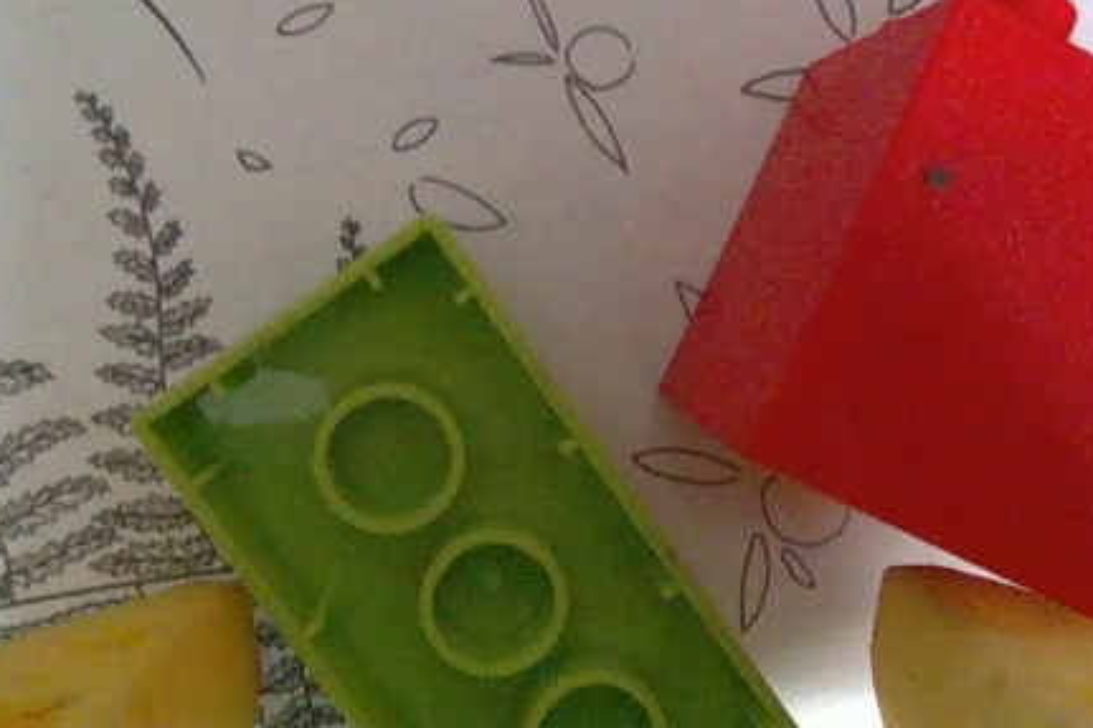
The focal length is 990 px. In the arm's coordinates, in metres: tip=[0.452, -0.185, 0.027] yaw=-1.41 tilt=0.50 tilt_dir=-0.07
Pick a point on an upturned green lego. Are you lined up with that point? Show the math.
Upturned green lego: pixel (490, 604)
Going straight down, the gripper lands at: (565, 624)
Offset right in the picture ≈ -0.008 m
Offset up in the picture ≈ 0.003 m
Picture right, in the arm's axes = (cos(yaw), sin(yaw)) = (cos(-1.41), sin(-1.41)) = (0.160, -0.987)
Picture up, in the arm's axes = (-sin(yaw), cos(yaw)) = (0.987, 0.160)
Move = offset right × picture right + offset up × picture up = -0.008 × (0.160, -0.987) + 0.003 × (0.987, 0.160) = (0.002, 0.008) m
New position = tip + move = (0.452, -0.185) + (0.002, 0.008) = (0.454, -0.177) m
Distance to move = √(0.002² + 0.008²) = 0.008 m
Lined up (within 0.02 m)? 0.008 < 0.02, so yes
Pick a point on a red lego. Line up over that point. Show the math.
Red lego: pixel (982, 300)
Going straight down, the gripper lands at: (565, 624)
Offset right in the picture ≈ 0.027 m
Offset up in the picture ≈ 0.030 m
Picture right, in the arm's axes = (cos(yaw), sin(yaw)) = (cos(-1.41), sin(-1.41)) = (0.160, -0.987)
Picture up, in the arm's axes = (-sin(yaw), cos(yaw)) = (0.987, 0.160)
Move = offset right × picture right + offset up × picture up = 0.027 × (0.160, -0.987) + 0.030 × (0.987, 0.160) = (0.034, -0.022) m
New position = tip + move = (0.452, -0.185) + (0.034, -0.022) = (0.486, -0.207) m
Distance to move = √(0.034² + (-0.022)²) = 0.040 m
Lined up to begin with (within 0.02 m)? 0.040 ≥ 0.02, so no
